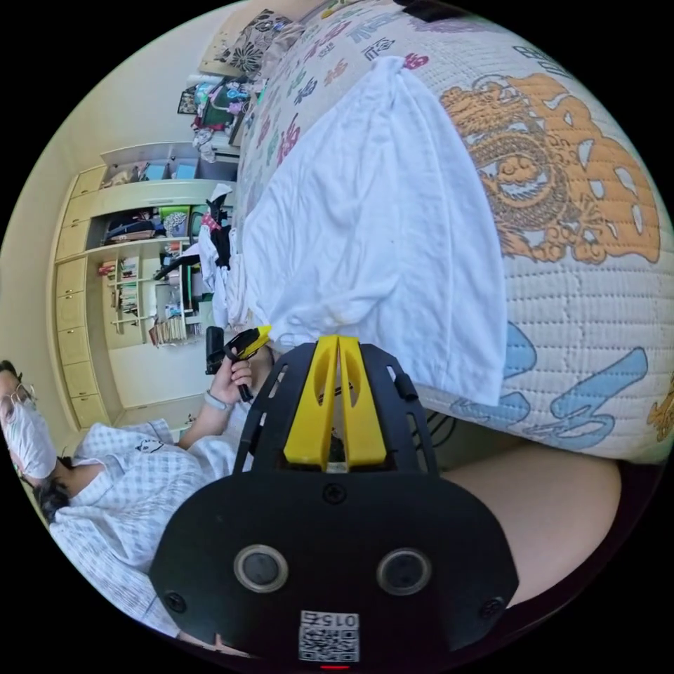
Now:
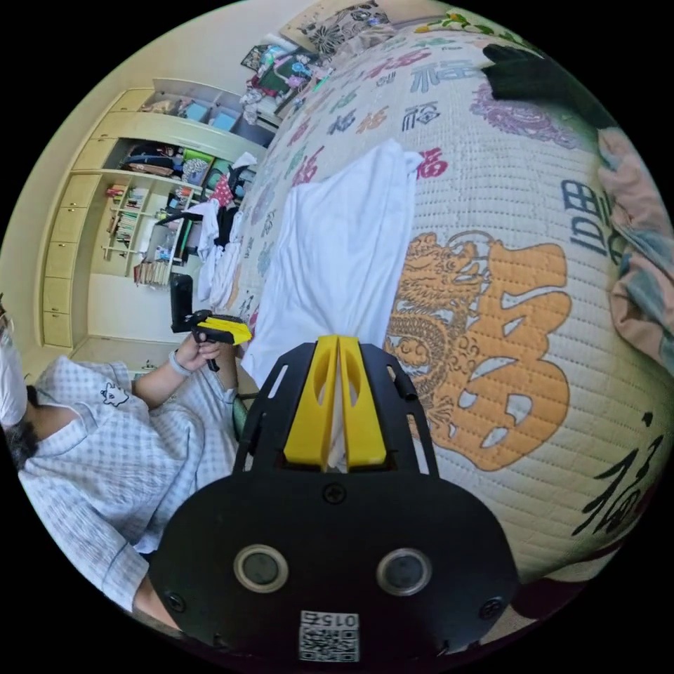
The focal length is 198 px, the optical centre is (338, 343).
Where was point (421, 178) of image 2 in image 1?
[413, 69]
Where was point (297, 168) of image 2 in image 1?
[277, 147]
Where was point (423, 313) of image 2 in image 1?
[499, 133]
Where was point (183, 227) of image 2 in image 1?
[184, 276]
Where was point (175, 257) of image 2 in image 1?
[185, 309]
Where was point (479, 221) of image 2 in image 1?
moved
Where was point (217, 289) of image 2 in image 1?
[233, 303]
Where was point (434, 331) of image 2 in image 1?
[522, 141]
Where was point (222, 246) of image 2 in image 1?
[226, 265]
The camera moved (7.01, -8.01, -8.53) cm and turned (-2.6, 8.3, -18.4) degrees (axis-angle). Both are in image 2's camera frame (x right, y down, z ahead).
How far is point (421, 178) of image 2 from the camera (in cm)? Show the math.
In image 1: (413, 69)
Lens distortion: too large to triangulate
Depth ~ 15.2 cm
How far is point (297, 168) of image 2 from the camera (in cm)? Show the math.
In image 1: (277, 147)
Lens distortion: too large to triangulate
Depth ~ 36.4 cm
